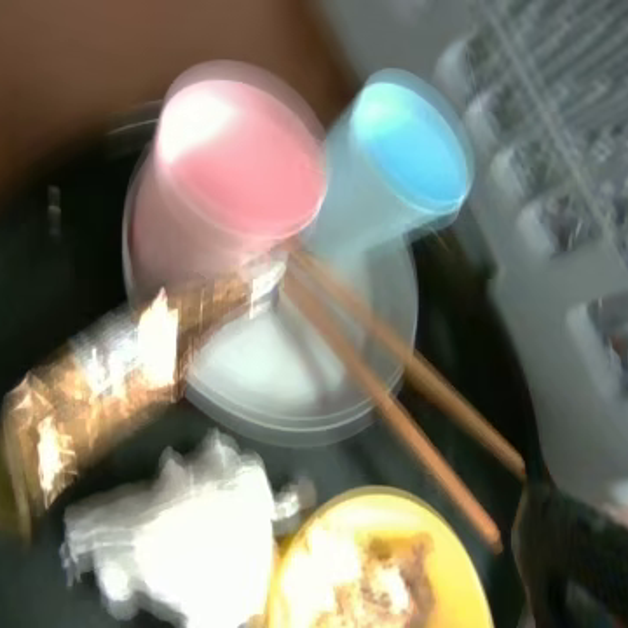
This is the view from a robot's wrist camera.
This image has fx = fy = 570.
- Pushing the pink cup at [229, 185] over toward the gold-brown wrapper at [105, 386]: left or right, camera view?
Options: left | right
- left
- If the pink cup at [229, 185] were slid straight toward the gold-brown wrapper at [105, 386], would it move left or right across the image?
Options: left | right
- left
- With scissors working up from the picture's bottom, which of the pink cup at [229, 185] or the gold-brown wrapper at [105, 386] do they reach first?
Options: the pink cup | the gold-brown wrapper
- the gold-brown wrapper
